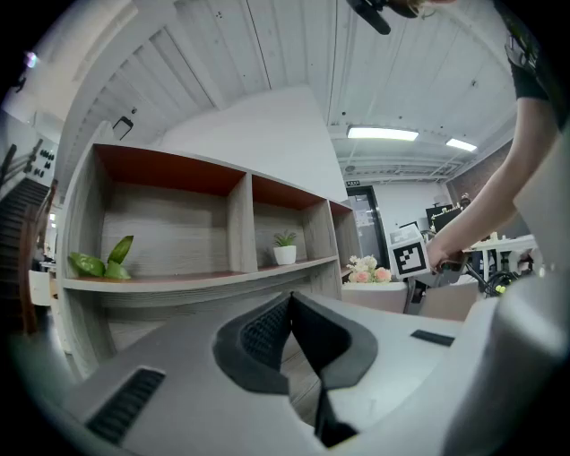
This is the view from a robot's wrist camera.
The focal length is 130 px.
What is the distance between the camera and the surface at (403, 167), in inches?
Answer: 106.5
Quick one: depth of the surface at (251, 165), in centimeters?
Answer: 84.3
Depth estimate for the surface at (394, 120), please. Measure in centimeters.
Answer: 146.9
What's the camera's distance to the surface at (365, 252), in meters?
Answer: 3.191
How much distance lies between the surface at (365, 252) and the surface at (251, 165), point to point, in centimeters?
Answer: 346.5
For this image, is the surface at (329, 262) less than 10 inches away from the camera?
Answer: No
